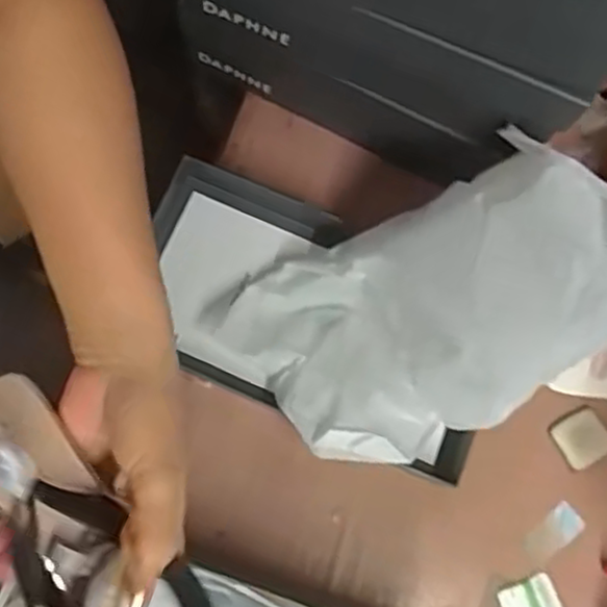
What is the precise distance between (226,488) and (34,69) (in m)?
0.374

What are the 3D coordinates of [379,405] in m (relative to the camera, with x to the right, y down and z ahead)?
(0.058, 0.078, 0.597)

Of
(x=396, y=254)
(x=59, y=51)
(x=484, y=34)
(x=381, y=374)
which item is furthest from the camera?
(x=381, y=374)

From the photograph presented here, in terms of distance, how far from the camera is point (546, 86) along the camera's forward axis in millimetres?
501

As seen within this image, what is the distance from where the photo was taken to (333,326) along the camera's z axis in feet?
2.018

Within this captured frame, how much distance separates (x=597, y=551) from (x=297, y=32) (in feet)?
1.517

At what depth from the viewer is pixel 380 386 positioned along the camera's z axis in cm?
60.1

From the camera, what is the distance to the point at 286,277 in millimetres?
615

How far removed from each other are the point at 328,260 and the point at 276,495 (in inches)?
7.48

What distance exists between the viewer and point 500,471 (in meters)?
0.619

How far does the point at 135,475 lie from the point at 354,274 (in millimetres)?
295

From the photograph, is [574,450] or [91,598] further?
[574,450]

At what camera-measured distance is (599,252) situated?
469 millimetres

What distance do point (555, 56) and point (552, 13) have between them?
0.040 meters

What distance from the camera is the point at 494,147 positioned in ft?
1.915

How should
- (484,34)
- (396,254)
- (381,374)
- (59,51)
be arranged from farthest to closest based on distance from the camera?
1. (381,374)
2. (396,254)
3. (484,34)
4. (59,51)

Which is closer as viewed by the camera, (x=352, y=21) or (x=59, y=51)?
(x=59, y=51)

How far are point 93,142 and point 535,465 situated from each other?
44.6cm

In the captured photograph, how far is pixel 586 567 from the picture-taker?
0.613 m

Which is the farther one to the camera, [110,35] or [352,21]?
[352,21]

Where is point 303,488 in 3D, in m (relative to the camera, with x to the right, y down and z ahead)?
(-0.001, 0.145, 0.608)

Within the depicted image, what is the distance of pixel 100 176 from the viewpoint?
0.358m

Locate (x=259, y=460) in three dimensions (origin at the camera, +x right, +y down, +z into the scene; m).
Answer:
(-0.036, 0.124, 0.607)
